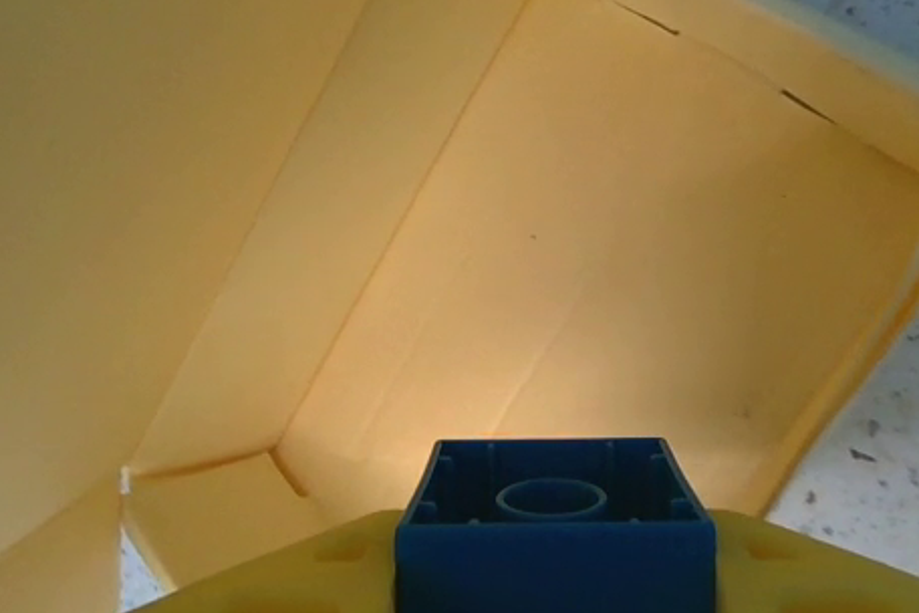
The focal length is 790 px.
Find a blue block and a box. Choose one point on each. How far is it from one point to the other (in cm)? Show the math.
Blue block: pixel (555, 561), depth ≈ 7.1 cm
Box: pixel (331, 152), depth ≈ 15.9 cm
Difference across the image ≈ 6.6 cm
Depth difference = 15.9 − 7.1 = 8.8 cm
Straight-line distance = √(difference across the image² + depth difference²) = √(6.6² + 8.8²) = 11.0 cm
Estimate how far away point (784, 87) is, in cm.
14.9
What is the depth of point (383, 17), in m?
0.150
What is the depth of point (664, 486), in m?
0.089
